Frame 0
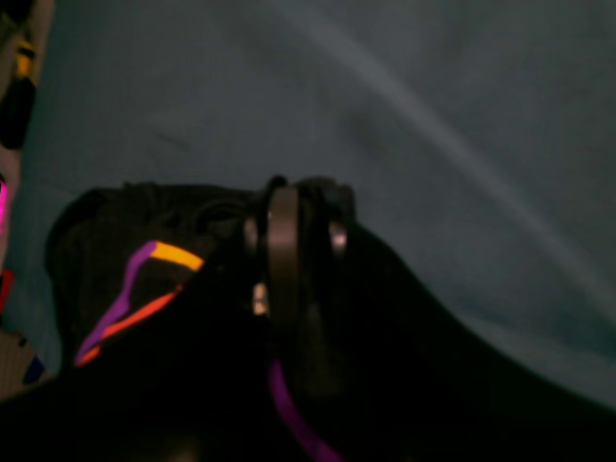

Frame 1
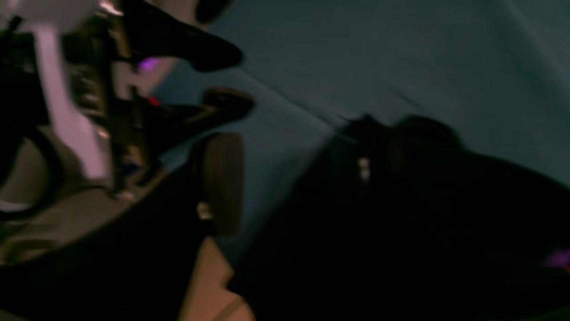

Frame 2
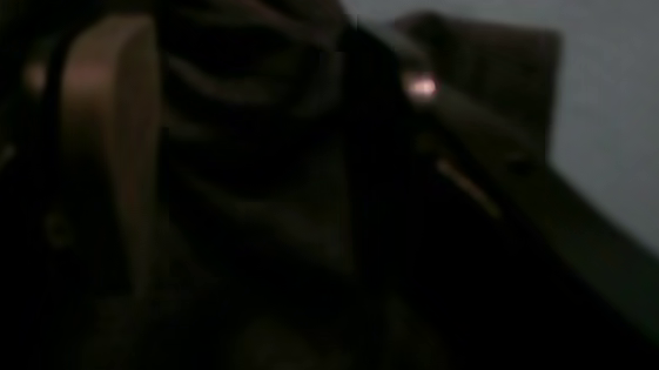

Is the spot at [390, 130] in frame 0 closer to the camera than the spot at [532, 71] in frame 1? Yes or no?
yes
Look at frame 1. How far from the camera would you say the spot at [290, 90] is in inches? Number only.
11.8
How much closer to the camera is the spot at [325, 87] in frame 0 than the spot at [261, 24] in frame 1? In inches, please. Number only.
9.2
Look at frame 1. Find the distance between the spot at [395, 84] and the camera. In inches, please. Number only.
9.6
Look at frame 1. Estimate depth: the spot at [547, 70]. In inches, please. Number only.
7.4
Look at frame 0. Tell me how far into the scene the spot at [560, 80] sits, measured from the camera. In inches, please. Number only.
3.8
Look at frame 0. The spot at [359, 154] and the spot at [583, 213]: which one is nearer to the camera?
spot at [583, 213]
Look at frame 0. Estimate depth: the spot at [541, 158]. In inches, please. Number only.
3.9
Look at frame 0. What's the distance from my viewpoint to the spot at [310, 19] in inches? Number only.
6.6
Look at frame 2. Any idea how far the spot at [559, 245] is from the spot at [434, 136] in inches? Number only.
0.9
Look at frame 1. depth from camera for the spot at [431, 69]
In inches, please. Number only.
9.2
